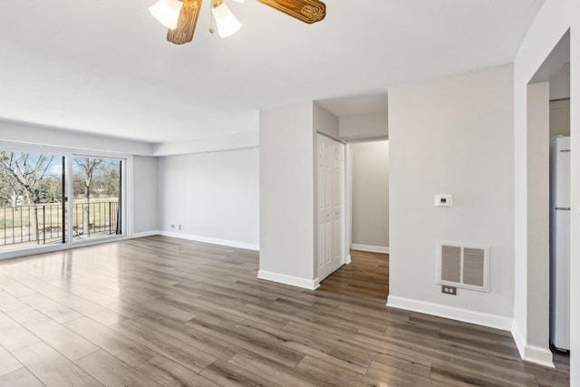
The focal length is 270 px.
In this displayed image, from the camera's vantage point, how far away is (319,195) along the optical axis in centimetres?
371

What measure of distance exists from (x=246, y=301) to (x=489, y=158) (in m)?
2.94

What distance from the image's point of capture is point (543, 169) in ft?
6.57

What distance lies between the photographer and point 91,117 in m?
4.36

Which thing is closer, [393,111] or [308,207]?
[393,111]

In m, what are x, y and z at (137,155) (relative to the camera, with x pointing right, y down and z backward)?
(-3.96, -0.99, -7.00)

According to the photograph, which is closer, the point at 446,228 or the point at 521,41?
the point at 521,41

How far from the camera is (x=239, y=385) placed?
1.83m

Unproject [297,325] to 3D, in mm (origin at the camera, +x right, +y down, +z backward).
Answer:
(74, 1278, -2611)

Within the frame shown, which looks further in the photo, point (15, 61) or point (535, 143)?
point (15, 61)

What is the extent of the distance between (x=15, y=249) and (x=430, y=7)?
7275mm

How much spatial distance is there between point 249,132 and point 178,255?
2829mm

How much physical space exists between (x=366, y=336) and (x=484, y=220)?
1548mm

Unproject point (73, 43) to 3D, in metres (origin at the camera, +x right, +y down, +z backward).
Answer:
(-1.68, -1.17, -2.10)

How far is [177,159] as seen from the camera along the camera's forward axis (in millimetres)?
7113

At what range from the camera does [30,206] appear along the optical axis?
211 inches

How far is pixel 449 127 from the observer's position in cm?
269

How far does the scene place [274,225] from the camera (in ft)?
12.4

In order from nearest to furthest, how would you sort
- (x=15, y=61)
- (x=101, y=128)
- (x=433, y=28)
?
1. (x=433, y=28)
2. (x=15, y=61)
3. (x=101, y=128)

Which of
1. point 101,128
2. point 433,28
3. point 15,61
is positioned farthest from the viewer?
point 101,128

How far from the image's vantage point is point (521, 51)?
2.17 meters

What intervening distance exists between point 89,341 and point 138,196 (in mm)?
5403

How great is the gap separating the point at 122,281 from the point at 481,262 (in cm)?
442
